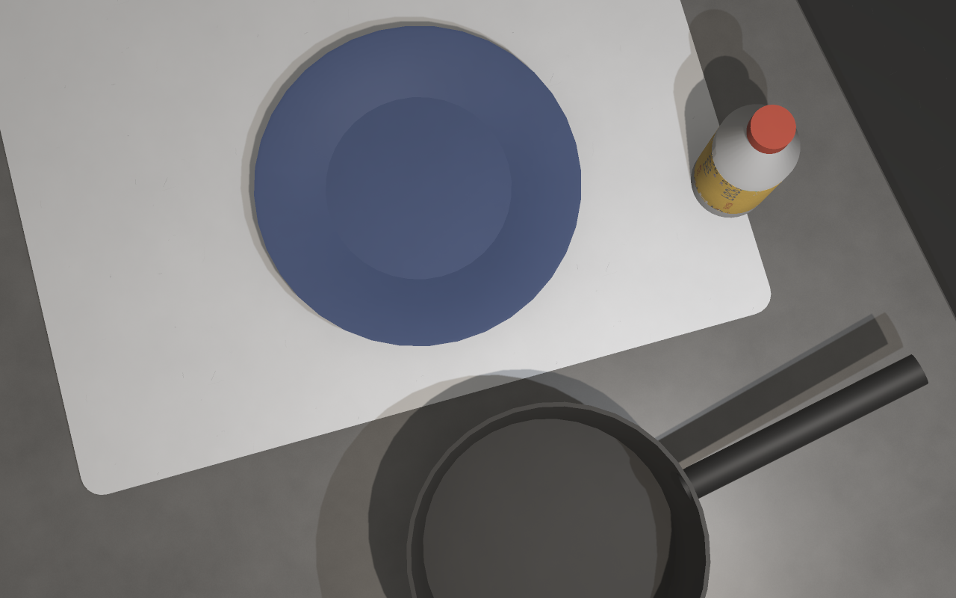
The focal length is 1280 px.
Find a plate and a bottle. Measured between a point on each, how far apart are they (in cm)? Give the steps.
Plate: at (417, 185), depth ≈ 98.9 cm
Bottle: at (745, 159), depth ≈ 86.8 cm
Difference across the image ≈ 22.8 cm
Depth difference = 98.9 − 86.8 = 12.1 cm
Total distance = √(difference across the image² + depth difference²) = √(22.8² + 12.1²) = 25.8 cm
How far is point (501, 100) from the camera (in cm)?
99.2
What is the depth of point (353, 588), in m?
0.953
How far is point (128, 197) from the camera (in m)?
0.993
